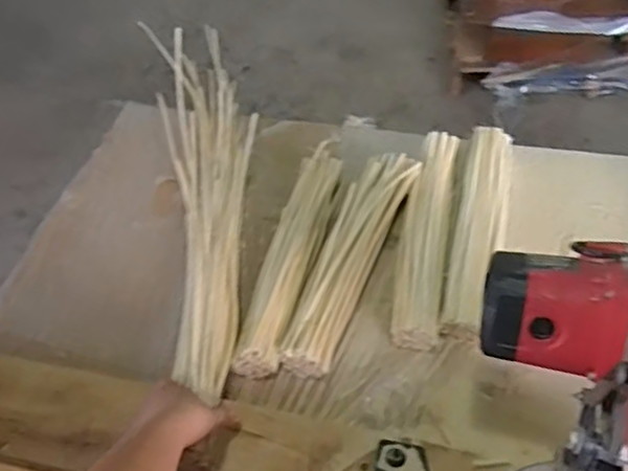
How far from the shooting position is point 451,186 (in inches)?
39.69

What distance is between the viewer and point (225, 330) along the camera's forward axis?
83.3 centimetres

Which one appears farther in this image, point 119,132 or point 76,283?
point 119,132

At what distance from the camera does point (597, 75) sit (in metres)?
2.302

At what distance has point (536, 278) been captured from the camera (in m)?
0.575

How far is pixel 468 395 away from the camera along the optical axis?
0.801 metres

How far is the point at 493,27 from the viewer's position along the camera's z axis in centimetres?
232.7

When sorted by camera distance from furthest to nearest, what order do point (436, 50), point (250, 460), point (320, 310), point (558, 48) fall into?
point (436, 50) > point (558, 48) > point (320, 310) > point (250, 460)

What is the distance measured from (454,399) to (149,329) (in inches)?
16.45

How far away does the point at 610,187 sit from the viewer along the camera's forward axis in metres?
1.034

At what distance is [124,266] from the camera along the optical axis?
3.192ft

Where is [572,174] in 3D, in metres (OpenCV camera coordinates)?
(0.422, -0.100, 1.073)

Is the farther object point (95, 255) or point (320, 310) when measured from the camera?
point (95, 255)

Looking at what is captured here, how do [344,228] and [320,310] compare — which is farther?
[344,228]

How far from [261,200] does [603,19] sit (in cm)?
165.7

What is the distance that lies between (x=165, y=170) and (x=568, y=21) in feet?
5.478

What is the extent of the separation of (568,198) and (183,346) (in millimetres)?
631

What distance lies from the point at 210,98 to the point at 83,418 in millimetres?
632

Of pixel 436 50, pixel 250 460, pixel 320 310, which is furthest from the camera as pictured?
pixel 436 50

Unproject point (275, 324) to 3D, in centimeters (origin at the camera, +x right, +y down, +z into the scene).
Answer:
(-4.9, 11.4, 83.5)

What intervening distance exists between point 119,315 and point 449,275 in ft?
1.500

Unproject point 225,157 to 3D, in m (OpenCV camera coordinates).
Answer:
(-0.141, -0.124, 1.043)

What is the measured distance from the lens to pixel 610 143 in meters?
2.211
